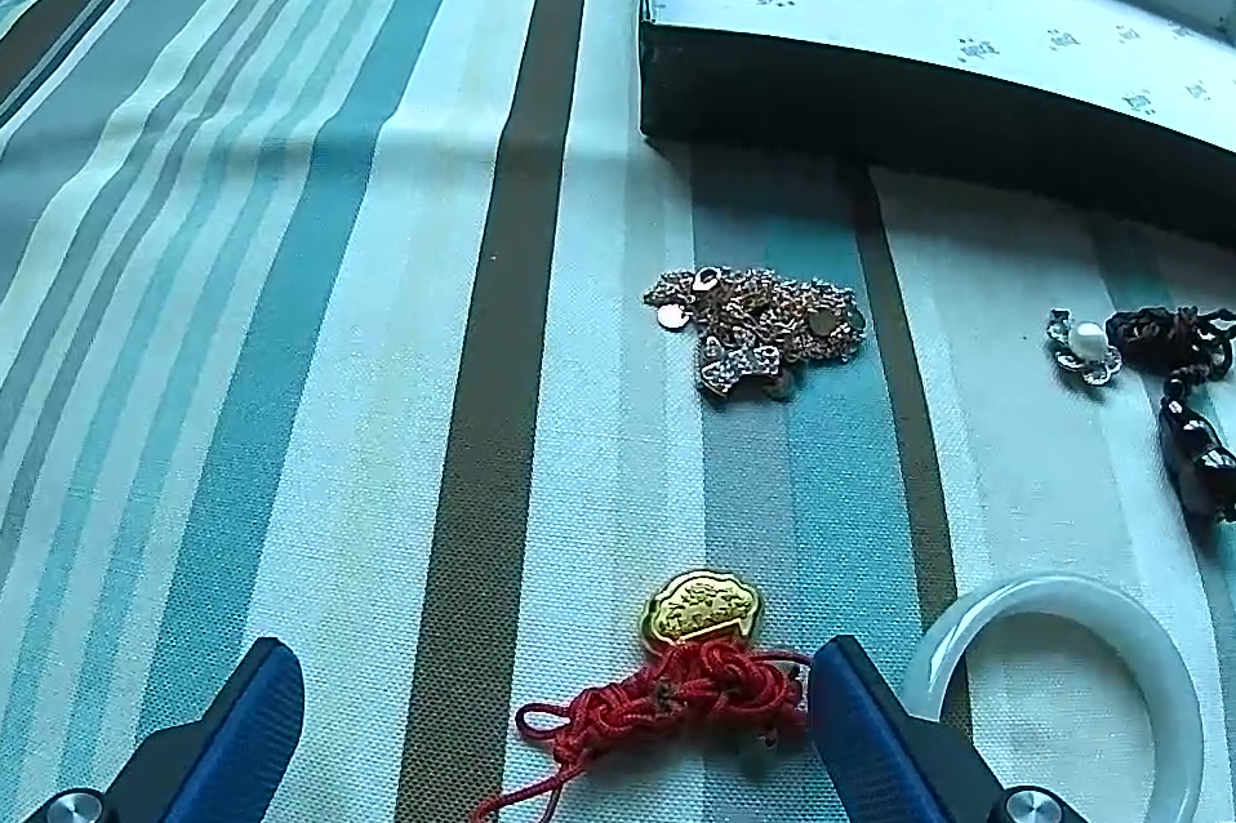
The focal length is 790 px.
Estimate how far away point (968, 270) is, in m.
0.176
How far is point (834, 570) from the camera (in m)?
0.138
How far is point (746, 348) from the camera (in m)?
0.160
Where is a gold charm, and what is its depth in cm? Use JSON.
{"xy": [703, 600], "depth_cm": 13.1}
